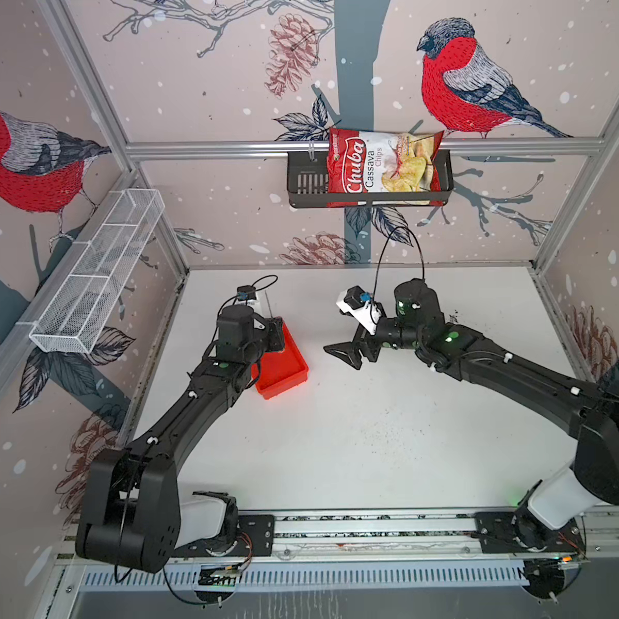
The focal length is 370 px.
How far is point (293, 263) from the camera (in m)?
1.27
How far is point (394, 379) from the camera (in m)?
0.97
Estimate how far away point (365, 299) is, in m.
0.66
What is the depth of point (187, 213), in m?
1.11
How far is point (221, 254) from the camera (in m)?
1.24
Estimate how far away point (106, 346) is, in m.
0.90
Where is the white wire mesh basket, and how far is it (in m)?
(106, 262), 0.815 m
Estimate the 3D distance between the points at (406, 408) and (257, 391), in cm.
36.4
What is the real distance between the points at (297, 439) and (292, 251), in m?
0.61
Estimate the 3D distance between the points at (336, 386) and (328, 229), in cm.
49.3
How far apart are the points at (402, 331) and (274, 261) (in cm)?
70.6
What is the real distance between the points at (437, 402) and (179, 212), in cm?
89.8
